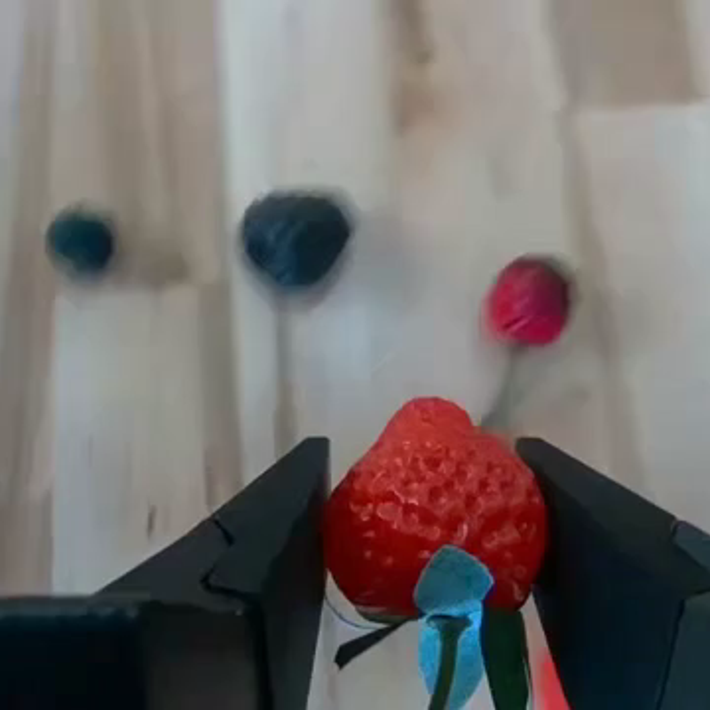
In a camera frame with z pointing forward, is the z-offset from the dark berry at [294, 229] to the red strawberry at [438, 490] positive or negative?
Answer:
negative
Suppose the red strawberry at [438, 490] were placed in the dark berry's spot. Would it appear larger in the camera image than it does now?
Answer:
no
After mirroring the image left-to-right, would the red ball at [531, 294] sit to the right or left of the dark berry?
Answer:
left
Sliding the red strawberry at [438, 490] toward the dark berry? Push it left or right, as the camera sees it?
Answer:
left
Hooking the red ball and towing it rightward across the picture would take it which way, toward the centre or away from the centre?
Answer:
away from the centre
